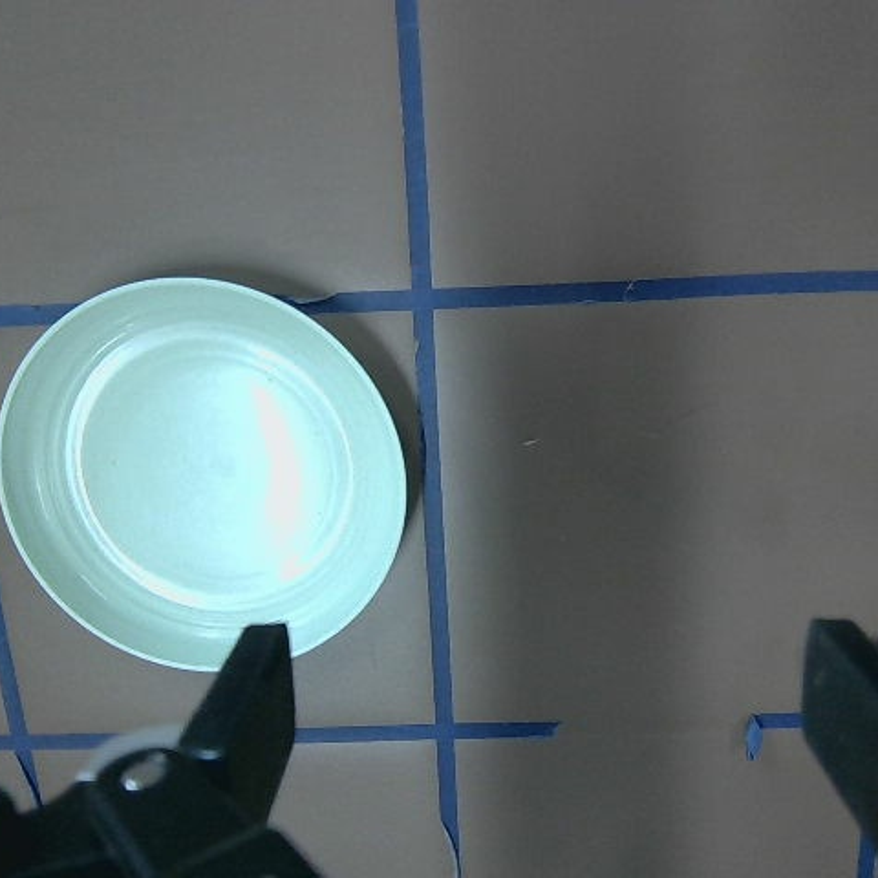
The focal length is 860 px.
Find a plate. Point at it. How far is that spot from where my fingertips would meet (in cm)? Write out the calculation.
Where the fingertips would meet: pixel (546, 643), depth ≈ 15.9 cm
Plate: pixel (200, 467), depth ≈ 42.7 cm
Ahead = object depth - fingertip depth = 42.7 - 15.9 = 26.8 cm
Right of the fingertips ≈ -15.3 cm
Down from the fingertips ≈ -2.3 cm
Distance = √(ahead² + right² + down²) = √(26.8² + (-15.3)² + (-2.3)²) = 30.9 cm
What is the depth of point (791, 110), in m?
0.384
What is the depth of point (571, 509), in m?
0.434
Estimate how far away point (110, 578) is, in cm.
43.7
